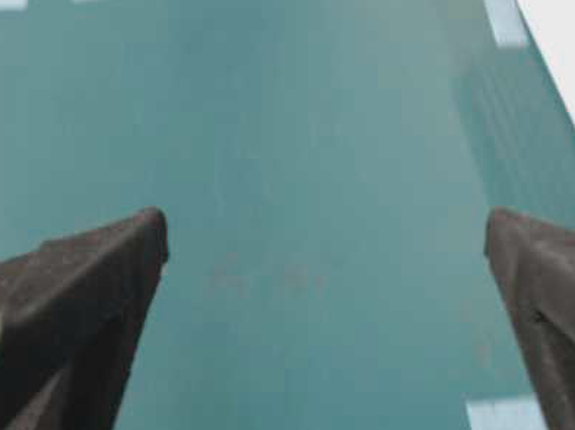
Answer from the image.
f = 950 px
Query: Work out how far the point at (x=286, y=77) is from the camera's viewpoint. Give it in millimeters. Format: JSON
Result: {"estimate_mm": 493}
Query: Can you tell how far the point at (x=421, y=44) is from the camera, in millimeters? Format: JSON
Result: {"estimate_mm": 512}
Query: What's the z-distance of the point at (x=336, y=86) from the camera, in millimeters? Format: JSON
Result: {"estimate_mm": 488}
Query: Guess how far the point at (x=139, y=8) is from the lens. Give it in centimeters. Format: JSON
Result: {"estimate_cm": 53}
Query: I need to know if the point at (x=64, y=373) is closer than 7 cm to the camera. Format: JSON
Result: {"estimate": false}
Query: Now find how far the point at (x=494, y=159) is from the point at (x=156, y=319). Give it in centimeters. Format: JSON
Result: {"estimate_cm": 18}
